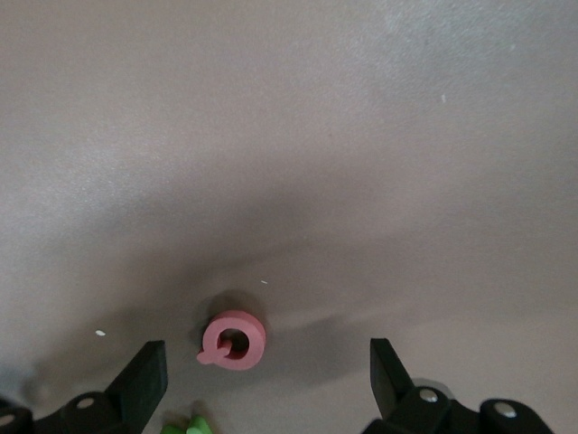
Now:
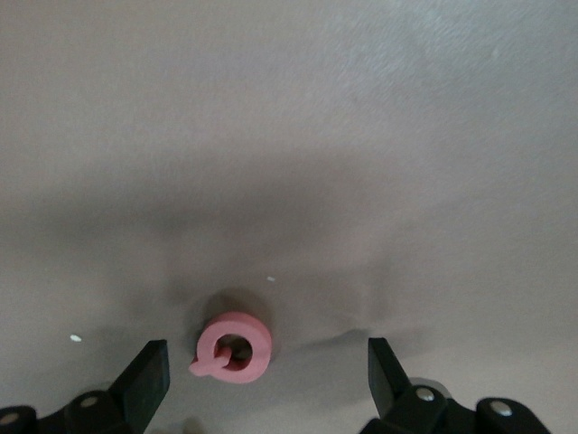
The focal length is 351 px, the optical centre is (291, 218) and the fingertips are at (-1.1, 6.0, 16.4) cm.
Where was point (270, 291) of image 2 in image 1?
[264, 291]
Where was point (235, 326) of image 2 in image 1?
[234, 322]
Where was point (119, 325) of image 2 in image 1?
[137, 321]
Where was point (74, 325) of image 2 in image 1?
[99, 322]
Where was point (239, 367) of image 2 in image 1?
[239, 356]
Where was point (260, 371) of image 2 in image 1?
[256, 359]
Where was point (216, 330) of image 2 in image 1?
[218, 325]
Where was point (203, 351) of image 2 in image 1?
[208, 343]
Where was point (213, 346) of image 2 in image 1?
[216, 339]
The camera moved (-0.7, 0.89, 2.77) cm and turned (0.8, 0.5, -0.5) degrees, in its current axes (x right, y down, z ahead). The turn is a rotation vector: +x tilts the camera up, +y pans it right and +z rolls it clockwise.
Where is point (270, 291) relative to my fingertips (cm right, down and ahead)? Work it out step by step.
In image 1: (264, 291)
Lens distortion: small
With the camera's turn undone = (264, 291) rotated by (-0.8, -0.5, 0.5) degrees = (260, 296)
Disparity in x = 260 - 270 = -10 px
Pixels from centre = 260 - 291 = -31 px
Depth = (focal length × move right - pixels from centre × move ahead) / disparity = (351 × (-0.7) - (-31) × 2.77) / (-10) = (-245.7 - (-85.87)) / (-10) = -159.83 / (-10) = 16.0 cm
Right of the camera = (x - centre x) × depth / focal length = (270 - 291) × 16.0 / 351 = -1.0 cm
Down from the camera = (y - centre y) × depth / focal length = (291 - 218) × 16.0 / 351 = 3.3 cm
From the fingertips = (right, down, depth) - fingertips = (-1.0, 3.3, 16.0) - (-1.1, 6.0, 16.4) = (0.1, -2.7, -0.4) cm
Between the fingers? no
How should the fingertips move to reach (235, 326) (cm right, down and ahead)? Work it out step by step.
In image 1: (234, 322)
Lens distortion: small
With the camera's turn undone = (234, 322) rotated by (-0.8, -0.5, 0.5) degrees = (230, 327)
Disparity in x = 230 - 235 = -5 px, too small to triangulate
Depth by eye ≈ 14.9 cm
Right of the camera = (x - centre x) × depth / focal length = (235 - 291) × 14.9 / 351 = -2.4 cm
Down from the camera = (y - centre y) × depth / focal length = (326 - 218) × 14.9 / 351 = 4.6 cm
From the fingertips = (right, down, depth) - fingertips = (-2.4, 4.6, 14.9) - (-1.1, 6.0, 16.4) = (-1.3, -1.4, -1.5) cm
Between the fingers? maybe
